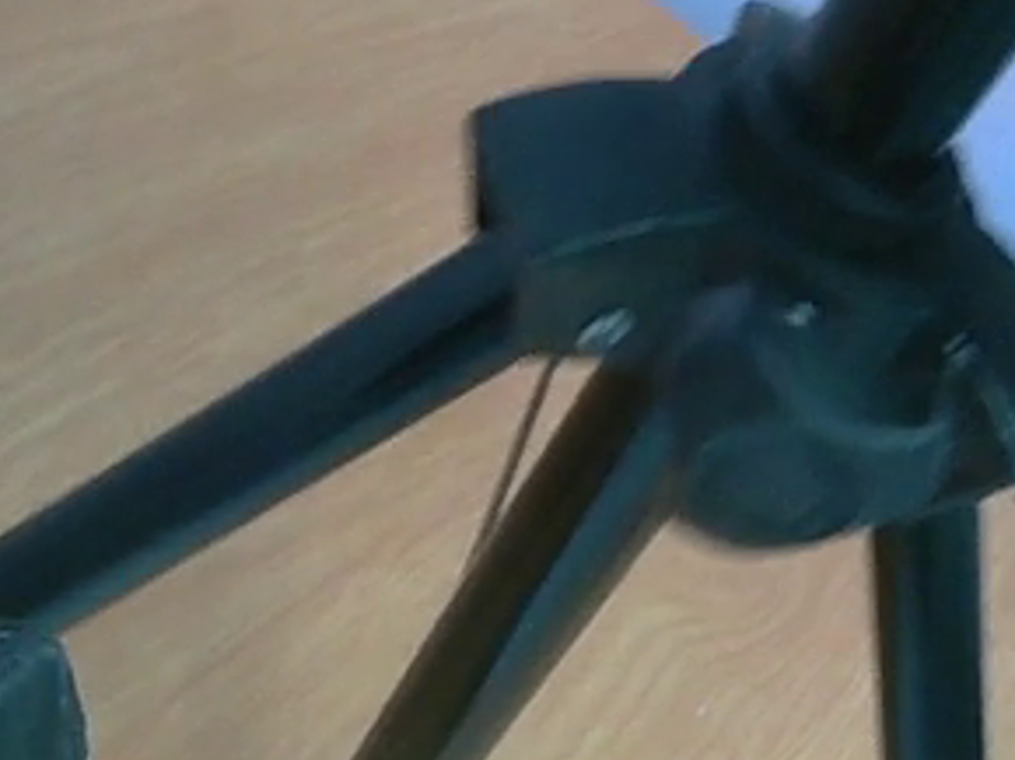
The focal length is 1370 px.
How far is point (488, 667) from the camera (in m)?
0.19
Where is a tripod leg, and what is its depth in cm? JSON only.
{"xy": [586, 513], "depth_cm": 16.9}
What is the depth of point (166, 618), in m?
0.36
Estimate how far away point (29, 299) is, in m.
0.40
